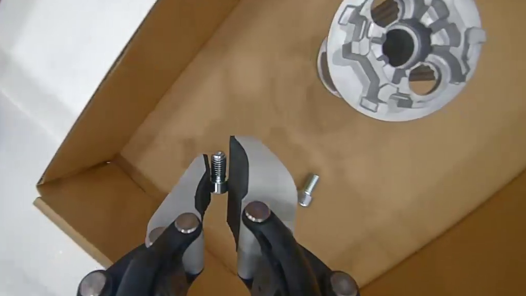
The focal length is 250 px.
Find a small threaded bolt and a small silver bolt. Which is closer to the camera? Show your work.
Small threaded bolt: pixel (217, 169), depth ≈ 11.8 cm
Small silver bolt: pixel (305, 197), depth ≈ 16.4 cm
Depths: 11.8 < 16.4
Closer to the camera: small threaded bolt
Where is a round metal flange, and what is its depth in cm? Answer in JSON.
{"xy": [405, 40], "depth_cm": 9.3}
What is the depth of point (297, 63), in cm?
15.2
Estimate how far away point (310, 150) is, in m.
0.165
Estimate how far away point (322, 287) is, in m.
0.069
